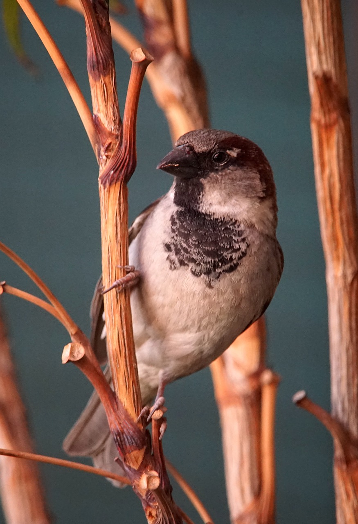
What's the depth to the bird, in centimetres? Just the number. 30.9
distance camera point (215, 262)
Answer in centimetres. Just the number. 30.9
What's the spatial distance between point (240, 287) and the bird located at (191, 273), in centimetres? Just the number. 1.9
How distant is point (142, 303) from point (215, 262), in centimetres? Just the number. 3.5
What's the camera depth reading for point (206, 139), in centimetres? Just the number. 30.8
